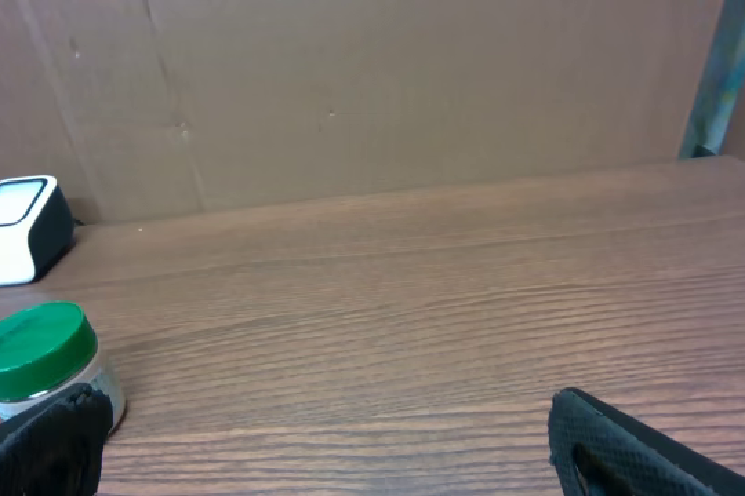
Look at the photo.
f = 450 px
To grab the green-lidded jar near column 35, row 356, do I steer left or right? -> left
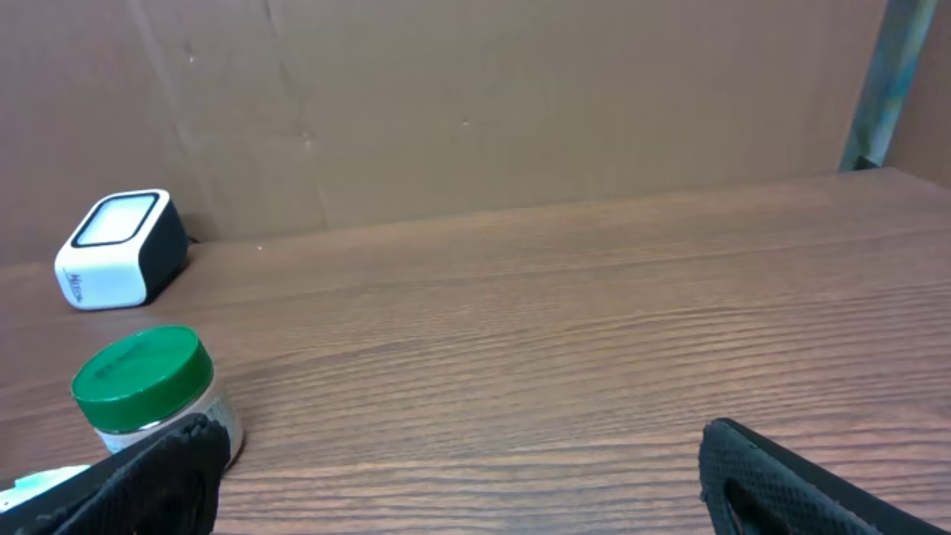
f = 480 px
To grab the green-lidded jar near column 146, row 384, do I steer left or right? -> left
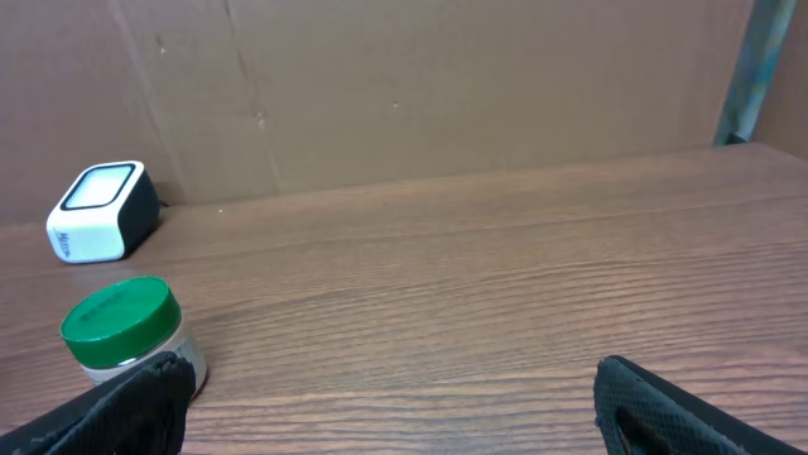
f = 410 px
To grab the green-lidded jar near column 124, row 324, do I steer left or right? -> left
